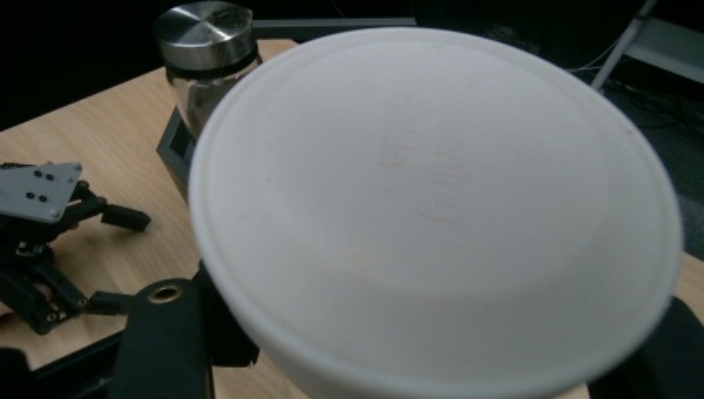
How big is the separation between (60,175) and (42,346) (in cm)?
15.2

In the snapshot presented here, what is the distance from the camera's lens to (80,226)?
385mm

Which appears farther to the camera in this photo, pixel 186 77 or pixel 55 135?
pixel 55 135

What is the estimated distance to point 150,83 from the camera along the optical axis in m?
0.558

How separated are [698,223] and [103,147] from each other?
5.710ft

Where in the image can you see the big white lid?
(432, 216)

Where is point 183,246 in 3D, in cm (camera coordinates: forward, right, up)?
(37.6, -17.6, -5.0)

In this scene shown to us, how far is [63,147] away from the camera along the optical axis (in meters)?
0.461

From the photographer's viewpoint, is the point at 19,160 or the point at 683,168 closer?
the point at 19,160

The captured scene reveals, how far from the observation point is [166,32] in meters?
0.200

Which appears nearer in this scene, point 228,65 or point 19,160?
point 228,65

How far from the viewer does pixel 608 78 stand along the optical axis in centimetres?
177.2

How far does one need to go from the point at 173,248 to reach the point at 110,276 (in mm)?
61

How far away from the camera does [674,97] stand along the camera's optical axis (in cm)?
169.7

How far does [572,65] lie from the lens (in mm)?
1810

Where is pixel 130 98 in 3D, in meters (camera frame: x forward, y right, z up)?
(0.531, -0.328, 0.148)

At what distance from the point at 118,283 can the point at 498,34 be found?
2.161 metres

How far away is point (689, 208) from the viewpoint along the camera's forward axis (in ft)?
4.277
